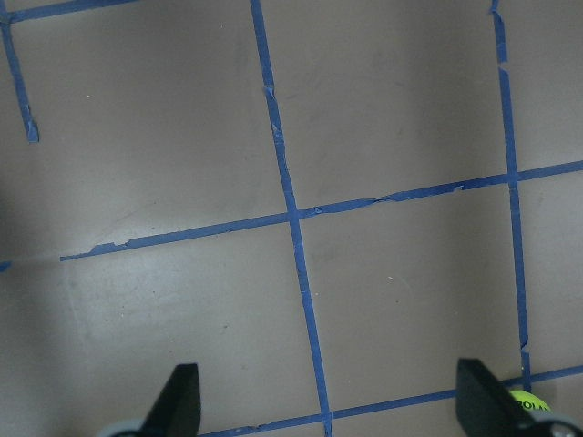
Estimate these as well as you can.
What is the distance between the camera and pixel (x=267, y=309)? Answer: 461 millimetres or so.
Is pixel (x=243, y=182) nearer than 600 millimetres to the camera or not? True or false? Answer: true
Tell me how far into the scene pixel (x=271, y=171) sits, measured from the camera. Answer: Somewhere near 435 millimetres.
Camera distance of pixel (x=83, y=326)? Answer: 455 millimetres.
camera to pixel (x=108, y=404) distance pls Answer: The camera is 472 millimetres from pixel (x=108, y=404).
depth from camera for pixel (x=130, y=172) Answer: Pixel (x=130, y=172) sits about 430 millimetres away.
